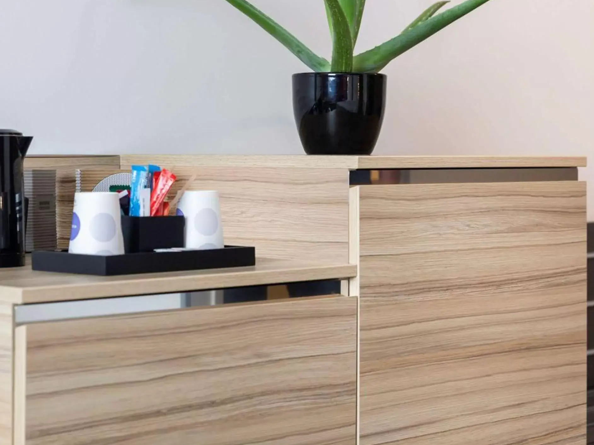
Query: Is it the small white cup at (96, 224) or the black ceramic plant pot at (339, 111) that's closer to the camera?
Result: The small white cup
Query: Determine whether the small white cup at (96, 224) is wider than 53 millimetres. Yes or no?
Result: Yes
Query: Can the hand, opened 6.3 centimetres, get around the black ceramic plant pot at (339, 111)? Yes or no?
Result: No
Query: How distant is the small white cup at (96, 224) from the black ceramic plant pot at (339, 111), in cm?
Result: About 54.2 centimetres
